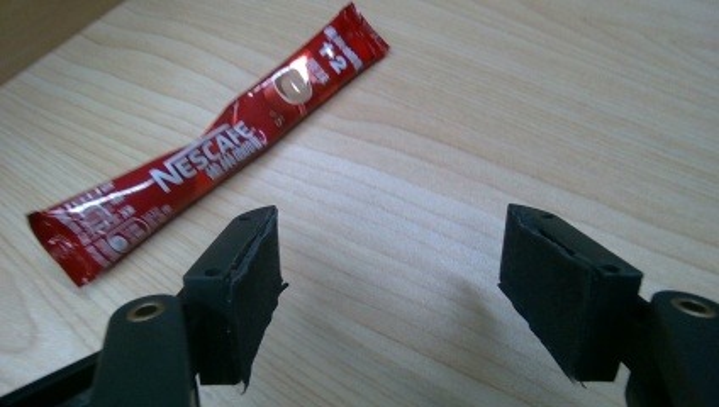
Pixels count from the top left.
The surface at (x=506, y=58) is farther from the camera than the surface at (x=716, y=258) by 5 centimeters.
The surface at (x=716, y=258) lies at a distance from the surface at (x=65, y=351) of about 21 centimeters.
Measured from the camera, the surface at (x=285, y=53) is 18 centimeters away.
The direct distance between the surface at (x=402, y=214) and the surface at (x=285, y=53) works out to 10 centimeters.
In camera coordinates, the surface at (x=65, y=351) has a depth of 11 centimeters.
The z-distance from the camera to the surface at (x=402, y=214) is 13 centimeters.
